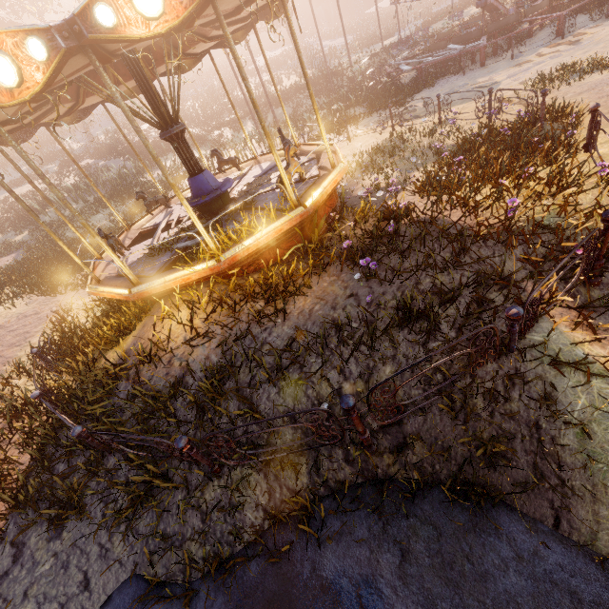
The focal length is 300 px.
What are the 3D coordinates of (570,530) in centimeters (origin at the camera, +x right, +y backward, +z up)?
(249, -285, -212)

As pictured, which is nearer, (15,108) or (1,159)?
(15,108)

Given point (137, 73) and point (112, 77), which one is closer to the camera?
point (137, 73)

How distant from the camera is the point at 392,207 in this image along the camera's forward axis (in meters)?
6.59

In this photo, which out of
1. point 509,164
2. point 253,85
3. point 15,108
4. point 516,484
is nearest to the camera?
point 516,484

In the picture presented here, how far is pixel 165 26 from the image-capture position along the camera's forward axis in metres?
4.05

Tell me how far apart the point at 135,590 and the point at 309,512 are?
8.11 ft

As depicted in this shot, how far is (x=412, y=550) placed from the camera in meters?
3.17

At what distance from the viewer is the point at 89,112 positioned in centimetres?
945

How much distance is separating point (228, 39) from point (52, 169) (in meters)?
34.6

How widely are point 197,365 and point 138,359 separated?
1.23 m

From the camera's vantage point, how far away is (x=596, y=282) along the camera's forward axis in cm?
425

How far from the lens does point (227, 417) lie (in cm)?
399

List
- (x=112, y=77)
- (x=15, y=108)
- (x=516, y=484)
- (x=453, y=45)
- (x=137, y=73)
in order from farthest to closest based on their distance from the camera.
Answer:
(x=453, y=45) > (x=112, y=77) > (x=137, y=73) > (x=15, y=108) > (x=516, y=484)

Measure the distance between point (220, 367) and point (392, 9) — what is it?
7756cm

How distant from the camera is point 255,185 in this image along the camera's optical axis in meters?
9.20

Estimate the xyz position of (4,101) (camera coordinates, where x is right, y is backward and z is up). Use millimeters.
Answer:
(-4036, -4094, 2731)

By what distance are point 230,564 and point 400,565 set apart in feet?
6.29

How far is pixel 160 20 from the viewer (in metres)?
4.01

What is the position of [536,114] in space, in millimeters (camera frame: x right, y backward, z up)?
(5939, -7805, 4866)

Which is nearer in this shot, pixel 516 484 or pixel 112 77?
pixel 516 484

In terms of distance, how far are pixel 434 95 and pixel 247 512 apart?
58.2 feet

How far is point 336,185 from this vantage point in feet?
24.8
